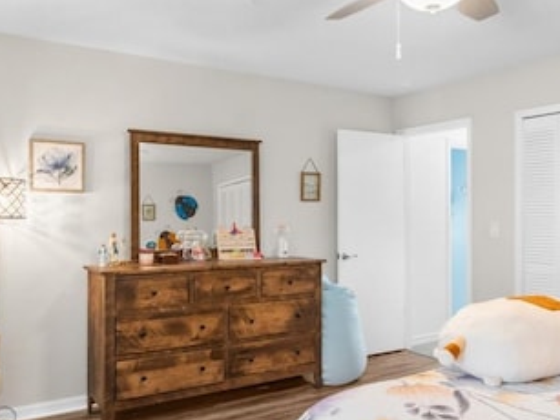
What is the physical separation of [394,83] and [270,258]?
74.5 inches

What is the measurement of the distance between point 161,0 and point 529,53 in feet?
8.54

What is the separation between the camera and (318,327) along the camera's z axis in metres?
4.09

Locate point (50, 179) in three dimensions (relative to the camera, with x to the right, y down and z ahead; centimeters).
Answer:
(-153, -20, 366)

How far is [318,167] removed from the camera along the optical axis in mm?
4861

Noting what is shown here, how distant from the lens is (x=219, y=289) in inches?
145

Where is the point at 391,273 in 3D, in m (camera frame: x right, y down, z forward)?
(1.06, 0.60, 5.09)

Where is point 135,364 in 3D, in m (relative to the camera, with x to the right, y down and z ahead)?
(-0.88, 0.95, 3.36)

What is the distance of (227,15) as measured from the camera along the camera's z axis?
3160 millimetres

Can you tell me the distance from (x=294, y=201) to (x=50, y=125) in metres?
2.03

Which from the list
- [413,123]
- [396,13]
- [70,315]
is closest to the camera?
[396,13]

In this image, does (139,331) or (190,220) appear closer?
(139,331)

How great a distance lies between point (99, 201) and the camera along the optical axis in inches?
152

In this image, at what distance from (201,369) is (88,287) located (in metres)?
0.96

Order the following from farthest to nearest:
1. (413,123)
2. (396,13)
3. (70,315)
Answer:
(413,123) → (70,315) → (396,13)

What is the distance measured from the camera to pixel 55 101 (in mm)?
3697

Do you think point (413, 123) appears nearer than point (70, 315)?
No

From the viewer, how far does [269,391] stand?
3.98 metres

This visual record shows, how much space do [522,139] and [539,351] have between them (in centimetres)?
277

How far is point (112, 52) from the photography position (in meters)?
3.88

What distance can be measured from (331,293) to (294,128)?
1.47m

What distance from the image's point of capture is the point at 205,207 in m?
4.20
